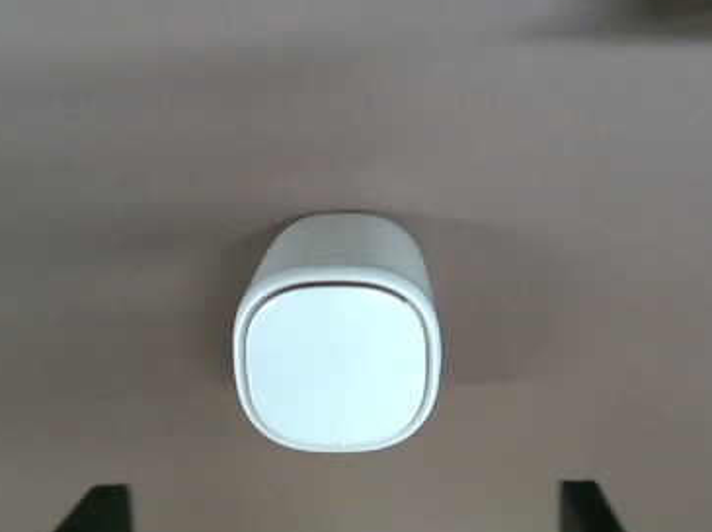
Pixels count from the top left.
From the viewpoint of this photo, the surface at <650, 464> is 66 cm away.
In camera coordinates, the surface at <469, 373> has a depth of 63 cm.
distance from the surface at <469, 373> to the surface at <303, 141> is roughly 24 cm
The camera is separated from the surface at <94, 419> by 67 cm.
